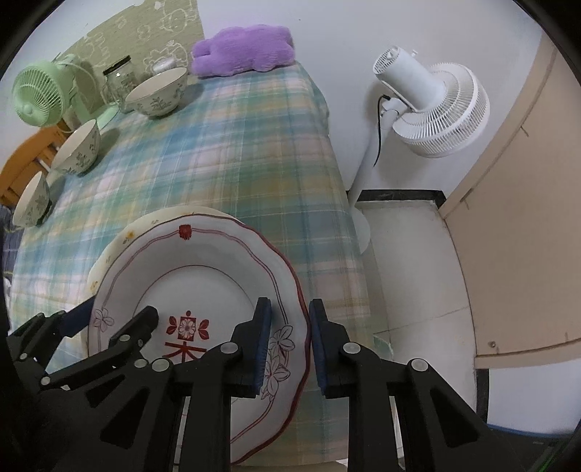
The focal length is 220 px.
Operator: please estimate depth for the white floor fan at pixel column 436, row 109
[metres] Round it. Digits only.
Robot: 0.33
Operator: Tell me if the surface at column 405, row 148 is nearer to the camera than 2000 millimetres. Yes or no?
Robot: Yes.
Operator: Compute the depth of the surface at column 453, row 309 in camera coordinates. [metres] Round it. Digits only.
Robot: 0.84
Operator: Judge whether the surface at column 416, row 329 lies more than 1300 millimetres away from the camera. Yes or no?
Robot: No.
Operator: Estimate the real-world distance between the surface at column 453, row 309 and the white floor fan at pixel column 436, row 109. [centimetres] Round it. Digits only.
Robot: 92
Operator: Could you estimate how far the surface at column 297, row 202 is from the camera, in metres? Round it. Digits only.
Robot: 0.22
